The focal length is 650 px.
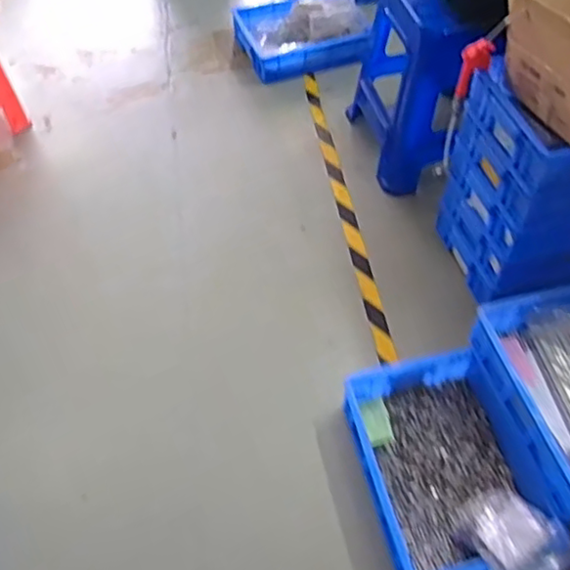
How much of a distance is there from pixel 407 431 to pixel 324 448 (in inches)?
6.78

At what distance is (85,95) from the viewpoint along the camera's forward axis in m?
1.963

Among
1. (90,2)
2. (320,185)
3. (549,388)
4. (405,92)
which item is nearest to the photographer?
(549,388)

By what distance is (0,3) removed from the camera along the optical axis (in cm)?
227.2

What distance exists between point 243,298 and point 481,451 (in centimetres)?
61.7

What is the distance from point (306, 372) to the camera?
1430 mm

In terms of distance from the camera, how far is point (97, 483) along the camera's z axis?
131.9 centimetres

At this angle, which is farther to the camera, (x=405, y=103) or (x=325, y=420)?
(x=405, y=103)

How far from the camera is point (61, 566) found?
49.47 inches

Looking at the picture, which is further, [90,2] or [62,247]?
[90,2]

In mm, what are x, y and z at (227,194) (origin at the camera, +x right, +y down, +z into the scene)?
(-152, -255, 1763)

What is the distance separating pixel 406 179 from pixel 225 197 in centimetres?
49.1

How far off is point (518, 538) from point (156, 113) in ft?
4.769

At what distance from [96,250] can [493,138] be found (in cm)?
98.4

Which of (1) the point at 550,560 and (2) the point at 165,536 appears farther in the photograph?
(2) the point at 165,536

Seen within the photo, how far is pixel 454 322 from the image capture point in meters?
1.728

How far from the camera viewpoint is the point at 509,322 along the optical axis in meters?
1.314

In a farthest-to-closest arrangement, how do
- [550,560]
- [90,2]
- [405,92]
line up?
[90,2]
[405,92]
[550,560]

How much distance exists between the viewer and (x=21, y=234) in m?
1.673

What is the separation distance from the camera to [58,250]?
1640mm

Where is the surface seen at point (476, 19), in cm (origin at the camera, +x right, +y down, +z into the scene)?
(42.3, -58.7, 136.4)

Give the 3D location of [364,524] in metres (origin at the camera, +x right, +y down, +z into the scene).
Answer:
(0.155, 0.450, 1.281)

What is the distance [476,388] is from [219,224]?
0.762 m
